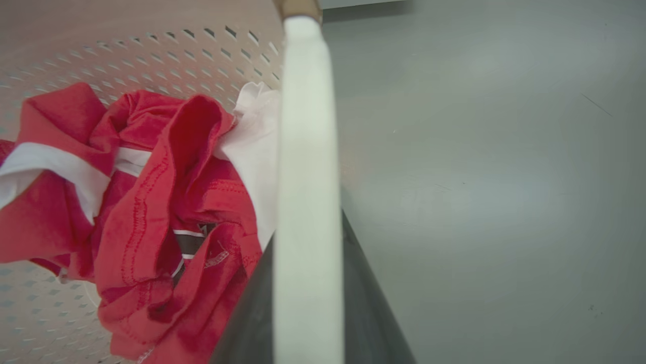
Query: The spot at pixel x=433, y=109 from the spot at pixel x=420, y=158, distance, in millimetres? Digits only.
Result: 49
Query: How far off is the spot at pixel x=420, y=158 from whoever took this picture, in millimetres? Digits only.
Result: 228
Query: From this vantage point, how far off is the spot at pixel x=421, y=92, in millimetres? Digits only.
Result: 232
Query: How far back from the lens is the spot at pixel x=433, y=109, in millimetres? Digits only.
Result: 231
